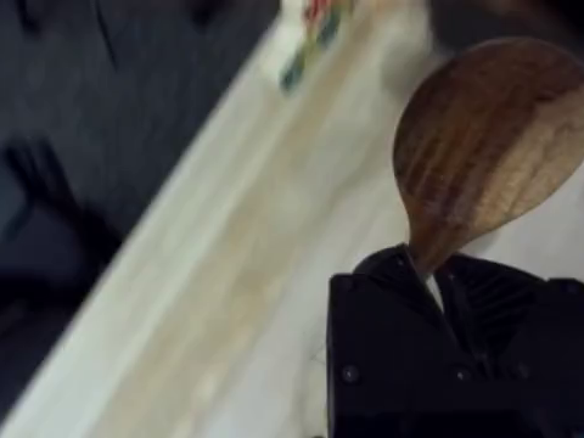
Give me the range from the camera to the spot at pixel (315,138).
Options: 25 centimetres | 46 centimetres

46 centimetres

The spot at pixel (305,80) and the spot at pixel (220,18): how much farther off is the second one?
Options: 75 centimetres | 123 centimetres | 45 centimetres

123 centimetres

Is the spot at pixel (169,49) less than 400 centimetres from the camera?
Options: Yes | No

Yes

Nearer to camera: the spot at pixel (80,163), or the spot at pixel (269,332)?
Options: the spot at pixel (80,163) | the spot at pixel (269,332)

the spot at pixel (269,332)

How far is the spot at pixel (80,163) away from the spot at pixel (305,80)?
Options: 940 centimetres | 284 centimetres | 156 centimetres | 517 centimetres

156 centimetres

Would you say the spot at pixel (270,276) lies more than 18 centimetres from where the camera is?
Options: Yes | No

Yes

dist the spot at pixel (269,332) to the spot at pixel (270,276)?
Options: 5 centimetres | 3 centimetres

5 centimetres

